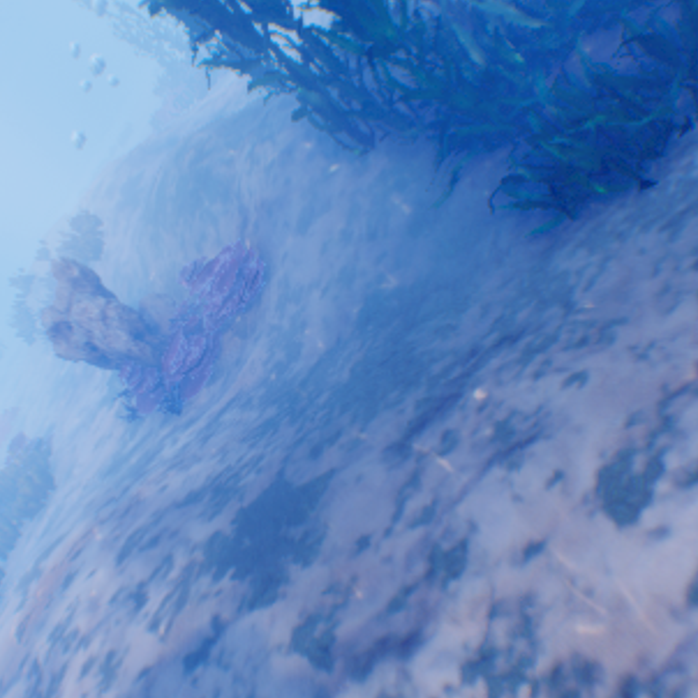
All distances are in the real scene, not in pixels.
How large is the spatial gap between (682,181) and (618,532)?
3.17 metres

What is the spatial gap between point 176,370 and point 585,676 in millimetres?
9705

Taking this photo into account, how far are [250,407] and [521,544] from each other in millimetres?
5745

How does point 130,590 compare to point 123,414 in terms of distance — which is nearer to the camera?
point 130,590

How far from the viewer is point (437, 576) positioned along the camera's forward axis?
4.67 metres

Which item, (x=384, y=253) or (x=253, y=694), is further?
(x=384, y=253)

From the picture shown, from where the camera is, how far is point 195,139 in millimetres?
14454

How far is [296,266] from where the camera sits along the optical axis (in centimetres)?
1077

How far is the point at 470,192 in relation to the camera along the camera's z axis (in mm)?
8612

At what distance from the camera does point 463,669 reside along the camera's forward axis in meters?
4.16

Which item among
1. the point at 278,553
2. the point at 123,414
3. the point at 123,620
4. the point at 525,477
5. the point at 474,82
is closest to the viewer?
the point at 525,477

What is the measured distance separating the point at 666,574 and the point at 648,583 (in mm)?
96

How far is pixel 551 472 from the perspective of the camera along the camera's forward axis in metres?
4.57

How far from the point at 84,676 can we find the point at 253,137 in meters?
9.43

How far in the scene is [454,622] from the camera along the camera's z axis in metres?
4.37

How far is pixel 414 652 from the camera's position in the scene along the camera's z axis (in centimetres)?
442

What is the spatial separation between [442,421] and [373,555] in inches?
47.0

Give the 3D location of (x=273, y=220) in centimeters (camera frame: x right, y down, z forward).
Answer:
(-127, -205, 1170)

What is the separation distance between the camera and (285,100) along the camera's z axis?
12591mm

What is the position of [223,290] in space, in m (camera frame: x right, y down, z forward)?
(-2.08, -0.94, 11.60)

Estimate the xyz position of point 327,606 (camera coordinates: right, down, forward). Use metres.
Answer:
(-0.19, 1.75, 5.08)

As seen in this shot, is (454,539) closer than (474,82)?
Yes

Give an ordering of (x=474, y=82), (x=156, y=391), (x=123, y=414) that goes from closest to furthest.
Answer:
(x=474, y=82) < (x=156, y=391) < (x=123, y=414)
